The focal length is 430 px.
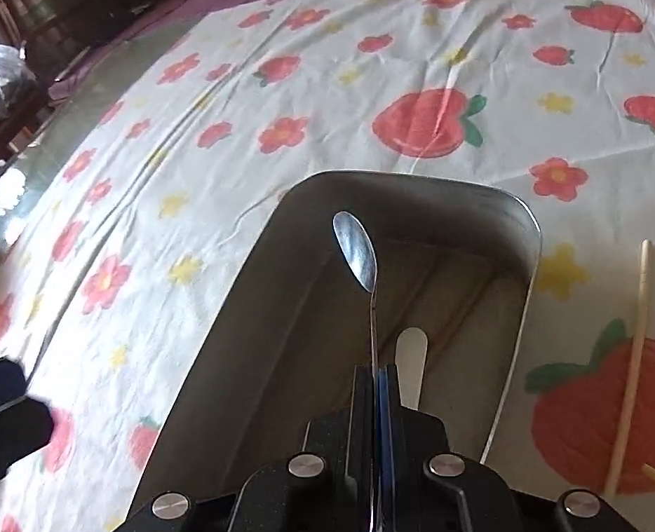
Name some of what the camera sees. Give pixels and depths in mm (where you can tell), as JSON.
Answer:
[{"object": "metal spoon", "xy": [356, 247], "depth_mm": 163}, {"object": "metal tray", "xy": [517, 320]}, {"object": "pale chopstick", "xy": [632, 378], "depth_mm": 153}]

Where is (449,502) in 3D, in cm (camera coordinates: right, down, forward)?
(2.2, 4.4, 6.9)

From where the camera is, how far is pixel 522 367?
0.18m

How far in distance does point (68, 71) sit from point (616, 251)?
162.5cm

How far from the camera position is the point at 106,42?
1.25 m

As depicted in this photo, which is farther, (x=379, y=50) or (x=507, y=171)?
(x=379, y=50)

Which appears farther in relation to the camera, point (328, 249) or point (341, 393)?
point (328, 249)

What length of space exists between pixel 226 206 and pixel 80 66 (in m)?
1.31

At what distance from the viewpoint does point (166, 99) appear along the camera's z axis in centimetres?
46.7

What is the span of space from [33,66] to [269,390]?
66.27 inches

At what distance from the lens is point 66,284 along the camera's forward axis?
335 millimetres

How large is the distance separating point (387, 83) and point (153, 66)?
1.378 feet

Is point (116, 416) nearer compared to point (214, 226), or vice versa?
point (116, 416)

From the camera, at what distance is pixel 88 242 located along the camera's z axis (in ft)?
1.17

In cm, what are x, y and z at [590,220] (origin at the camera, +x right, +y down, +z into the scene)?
(14.4, -2.6, 20.6)

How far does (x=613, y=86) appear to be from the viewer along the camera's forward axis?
25.5 centimetres

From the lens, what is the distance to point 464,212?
18.8 centimetres

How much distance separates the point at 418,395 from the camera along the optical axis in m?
0.18
